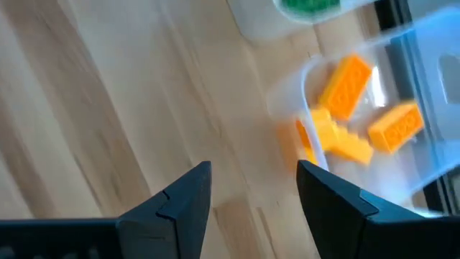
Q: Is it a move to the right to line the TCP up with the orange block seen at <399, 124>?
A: yes
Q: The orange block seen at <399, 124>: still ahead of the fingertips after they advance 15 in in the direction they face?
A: no
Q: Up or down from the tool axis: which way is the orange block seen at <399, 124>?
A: down
